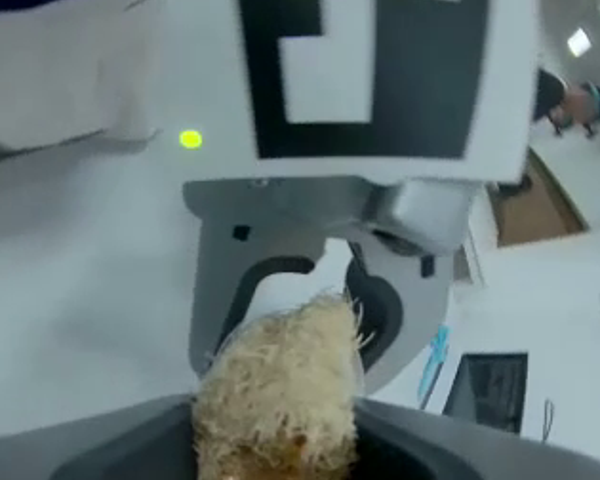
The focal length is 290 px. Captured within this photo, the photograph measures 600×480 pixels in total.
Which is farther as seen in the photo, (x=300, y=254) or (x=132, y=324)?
(x=132, y=324)

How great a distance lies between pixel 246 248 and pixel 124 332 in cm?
15.9

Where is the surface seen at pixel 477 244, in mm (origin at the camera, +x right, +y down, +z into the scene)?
(896, 17, 1357)

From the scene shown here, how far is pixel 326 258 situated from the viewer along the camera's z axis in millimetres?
417

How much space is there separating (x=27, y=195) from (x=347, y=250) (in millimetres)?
414

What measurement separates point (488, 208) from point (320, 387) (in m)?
2.243

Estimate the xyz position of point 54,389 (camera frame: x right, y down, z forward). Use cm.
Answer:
(-18.0, 11.1, 15.1)

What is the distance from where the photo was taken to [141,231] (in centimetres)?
23.1

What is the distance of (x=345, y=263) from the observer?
451 millimetres

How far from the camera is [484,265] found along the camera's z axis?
144.3 cm

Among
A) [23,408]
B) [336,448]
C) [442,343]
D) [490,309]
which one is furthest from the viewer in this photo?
[490,309]

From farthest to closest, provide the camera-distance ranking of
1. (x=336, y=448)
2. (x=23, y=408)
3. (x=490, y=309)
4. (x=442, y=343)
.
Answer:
(x=490, y=309) → (x=442, y=343) → (x=23, y=408) → (x=336, y=448)

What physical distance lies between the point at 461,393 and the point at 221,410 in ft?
2.135

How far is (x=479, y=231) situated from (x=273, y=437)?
1683 mm

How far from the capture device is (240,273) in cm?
13.3

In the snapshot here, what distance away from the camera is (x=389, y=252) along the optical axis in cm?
12.8

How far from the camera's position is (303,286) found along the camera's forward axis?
371 millimetres

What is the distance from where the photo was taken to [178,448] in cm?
6.0

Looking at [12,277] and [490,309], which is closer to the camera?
[12,277]

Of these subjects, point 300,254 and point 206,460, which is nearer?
point 206,460

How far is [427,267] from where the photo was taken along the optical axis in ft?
0.435

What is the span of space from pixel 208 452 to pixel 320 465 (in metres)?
0.031

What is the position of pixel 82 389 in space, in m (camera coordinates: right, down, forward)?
(-0.165, 0.116, 0.167)
